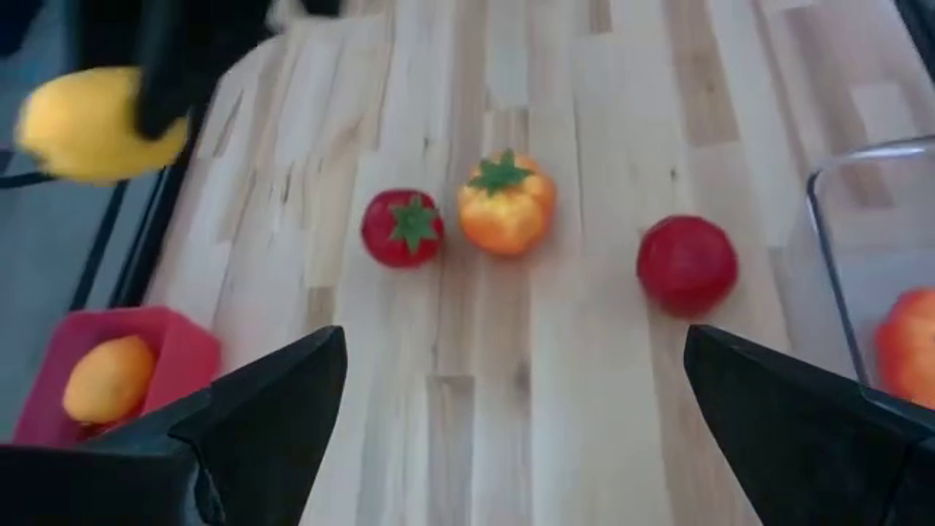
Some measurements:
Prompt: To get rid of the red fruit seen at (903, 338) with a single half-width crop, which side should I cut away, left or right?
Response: right

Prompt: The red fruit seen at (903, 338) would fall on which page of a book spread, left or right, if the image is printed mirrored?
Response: left

